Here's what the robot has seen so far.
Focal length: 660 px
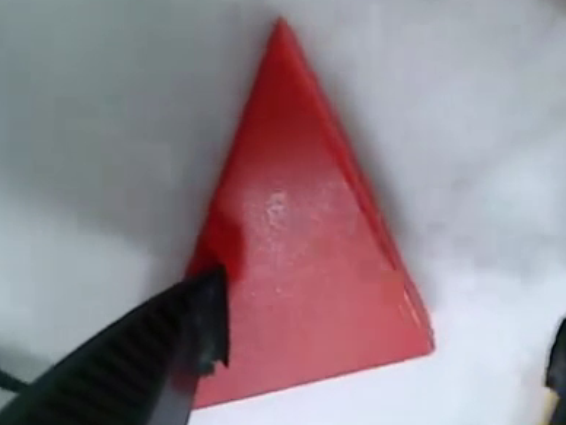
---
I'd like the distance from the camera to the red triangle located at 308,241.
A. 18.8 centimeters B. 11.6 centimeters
B. 11.6 centimeters

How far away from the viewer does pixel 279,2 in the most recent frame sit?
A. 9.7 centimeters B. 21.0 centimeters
A. 9.7 centimeters

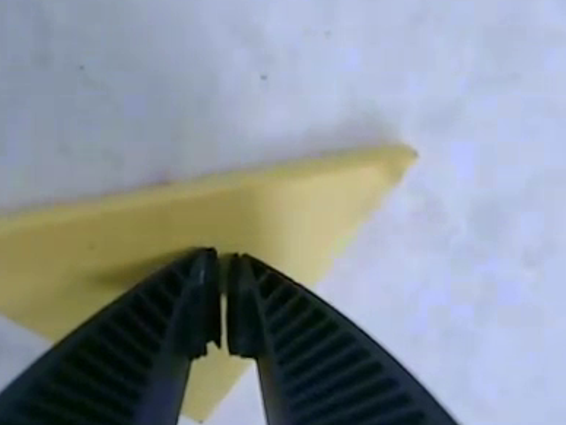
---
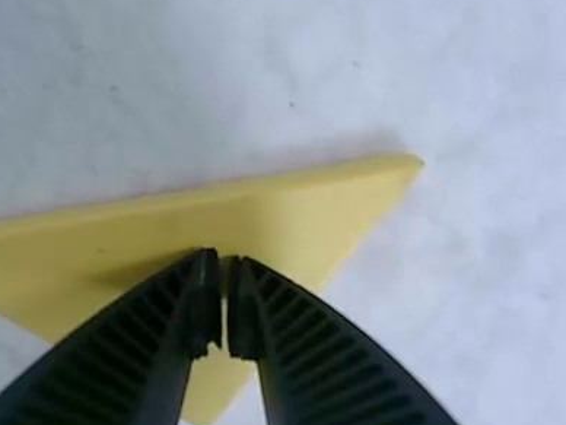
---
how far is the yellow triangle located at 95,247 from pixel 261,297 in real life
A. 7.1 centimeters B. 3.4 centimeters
B. 3.4 centimeters

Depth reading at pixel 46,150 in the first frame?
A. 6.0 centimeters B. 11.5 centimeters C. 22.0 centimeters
B. 11.5 centimeters

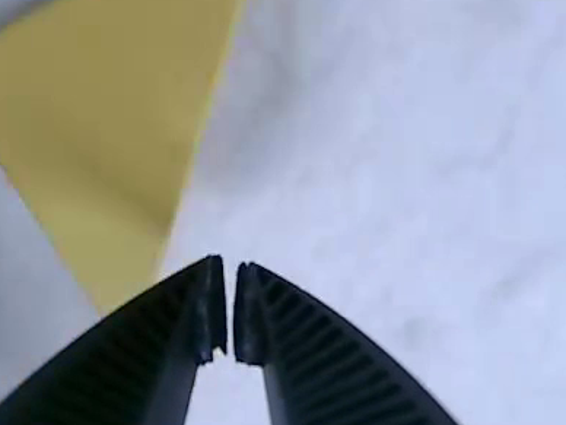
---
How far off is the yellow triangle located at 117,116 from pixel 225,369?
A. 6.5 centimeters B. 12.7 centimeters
A. 6.5 centimeters

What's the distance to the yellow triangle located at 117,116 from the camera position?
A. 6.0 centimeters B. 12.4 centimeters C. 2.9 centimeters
B. 12.4 centimeters

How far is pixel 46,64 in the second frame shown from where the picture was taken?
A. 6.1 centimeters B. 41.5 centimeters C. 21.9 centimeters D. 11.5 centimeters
D. 11.5 centimeters

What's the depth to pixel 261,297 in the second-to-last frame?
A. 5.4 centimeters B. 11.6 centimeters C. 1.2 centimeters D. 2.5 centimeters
B. 11.6 centimeters

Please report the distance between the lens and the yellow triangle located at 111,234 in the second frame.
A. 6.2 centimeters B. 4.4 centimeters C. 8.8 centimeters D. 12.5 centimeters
D. 12.5 centimeters

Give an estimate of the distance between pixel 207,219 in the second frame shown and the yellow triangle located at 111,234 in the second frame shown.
1.9 centimeters

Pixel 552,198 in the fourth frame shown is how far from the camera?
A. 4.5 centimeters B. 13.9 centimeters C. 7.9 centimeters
B. 13.9 centimeters

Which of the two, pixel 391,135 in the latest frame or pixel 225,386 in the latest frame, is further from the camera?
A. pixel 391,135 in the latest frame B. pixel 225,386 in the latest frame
B. pixel 225,386 in the latest frame

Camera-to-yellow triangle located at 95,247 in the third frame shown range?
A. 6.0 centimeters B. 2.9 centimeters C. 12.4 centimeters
C. 12.4 centimeters

